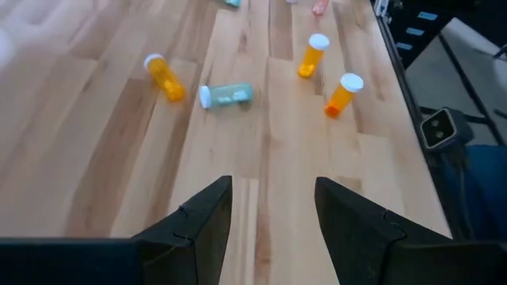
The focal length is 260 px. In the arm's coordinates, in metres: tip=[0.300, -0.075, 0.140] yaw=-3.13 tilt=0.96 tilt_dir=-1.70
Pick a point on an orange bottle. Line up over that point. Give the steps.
Orange bottle: at (165, 77)
Spot straight below the gripper: (235, 260)
Gap right in the image ≈ -0.100 m
Gap up in the image ≈ 0.204 m
Image right, in the arm's axes = (cos(yaw), sin(yaw)) = (cos(-3.13), sin(-3.13)) = (-1.000, -0.012)
Image up, in the arm's axes = (-sin(yaw), cos(yaw)) = (0.012, -1.000)
Move = gap right × image right + gap up × image up = -0.100 × (-1.000, -0.012) + 0.204 × (0.012, -1.000) = (0.102, -0.203) m
Target = tip + move = (0.300, -0.075) + (0.102, -0.203) = (0.402, -0.278) m
Distance to move = √(0.102² + (-0.203)²) = 0.227 m
Already lined up (within 0.02 m)? 0.227 ≥ 0.02, so no
